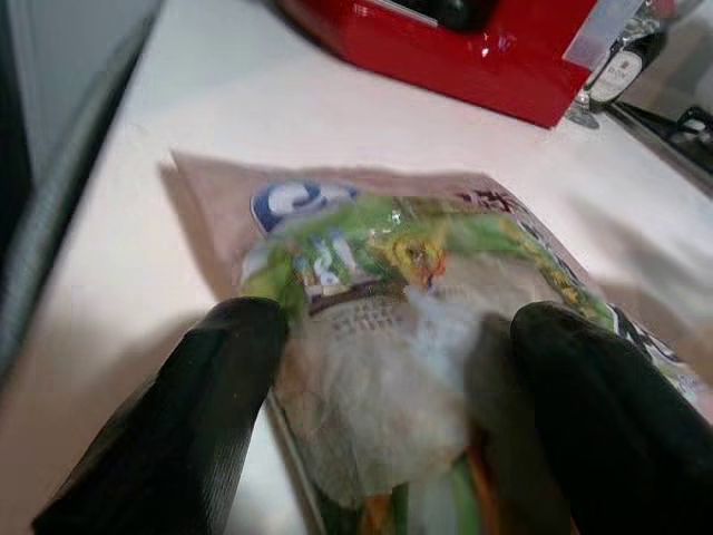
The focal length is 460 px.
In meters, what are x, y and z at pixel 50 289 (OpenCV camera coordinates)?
(-0.073, 0.004, 0.106)

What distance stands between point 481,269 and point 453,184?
62 millimetres

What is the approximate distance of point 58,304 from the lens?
10.1 centimetres

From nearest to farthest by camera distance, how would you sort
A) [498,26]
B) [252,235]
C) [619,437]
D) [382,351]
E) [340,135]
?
[619,437] → [382,351] → [252,235] → [340,135] → [498,26]

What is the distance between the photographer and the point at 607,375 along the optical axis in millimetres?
67

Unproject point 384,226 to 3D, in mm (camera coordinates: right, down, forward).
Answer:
(7, -12, 128)

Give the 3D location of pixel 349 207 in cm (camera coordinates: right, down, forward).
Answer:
(-0.3, -1.9, 13.5)

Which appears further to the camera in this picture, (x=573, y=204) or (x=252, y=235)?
(x=573, y=204)

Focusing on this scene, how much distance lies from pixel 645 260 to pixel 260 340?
235 mm

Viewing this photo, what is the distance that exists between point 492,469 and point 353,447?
2.6 centimetres

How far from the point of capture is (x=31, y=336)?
0.096 meters

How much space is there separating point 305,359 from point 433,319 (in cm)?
2.9

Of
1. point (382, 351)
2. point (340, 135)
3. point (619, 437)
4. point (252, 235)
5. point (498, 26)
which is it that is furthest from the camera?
point (498, 26)

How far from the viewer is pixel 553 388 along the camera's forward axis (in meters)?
0.079

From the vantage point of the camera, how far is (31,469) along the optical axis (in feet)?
0.252

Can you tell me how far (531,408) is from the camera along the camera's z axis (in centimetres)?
9.0

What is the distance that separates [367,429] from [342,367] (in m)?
0.013

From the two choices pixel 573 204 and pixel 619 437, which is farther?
pixel 573 204

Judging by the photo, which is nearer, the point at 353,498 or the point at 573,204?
the point at 353,498

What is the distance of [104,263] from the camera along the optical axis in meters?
0.115

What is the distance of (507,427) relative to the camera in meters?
0.087

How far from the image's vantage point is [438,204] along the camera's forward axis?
0.478 feet
